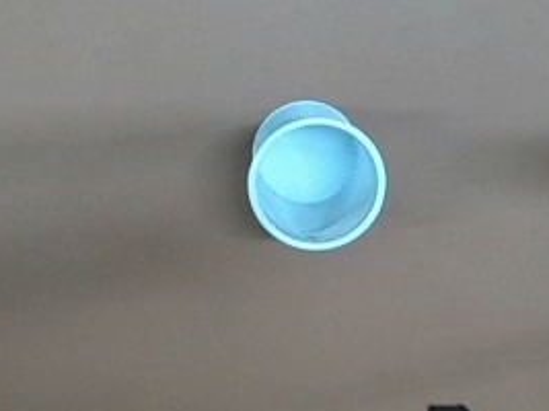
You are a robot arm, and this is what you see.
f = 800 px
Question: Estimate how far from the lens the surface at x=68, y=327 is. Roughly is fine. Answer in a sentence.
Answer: The camera sees the surface at x=68, y=327 at a depth of 641 millimetres.

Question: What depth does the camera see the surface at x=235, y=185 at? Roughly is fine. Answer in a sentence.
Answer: In camera coordinates, the surface at x=235, y=185 has a depth of 615 millimetres.

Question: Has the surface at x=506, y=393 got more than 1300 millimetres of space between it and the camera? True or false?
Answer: false

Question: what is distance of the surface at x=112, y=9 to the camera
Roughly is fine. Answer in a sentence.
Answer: The surface at x=112, y=9 is at a depth of 581 millimetres.

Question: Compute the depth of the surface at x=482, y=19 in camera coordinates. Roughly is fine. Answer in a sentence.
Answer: From the viewpoint of this photo, the surface at x=482, y=19 is 587 millimetres away.

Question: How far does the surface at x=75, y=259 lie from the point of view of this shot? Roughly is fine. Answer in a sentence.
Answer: In camera coordinates, the surface at x=75, y=259 has a depth of 628 millimetres.

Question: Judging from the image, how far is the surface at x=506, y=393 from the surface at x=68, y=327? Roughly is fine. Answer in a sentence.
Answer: Taking depth into account, the surface at x=506, y=393 and the surface at x=68, y=327 are 355 millimetres apart.

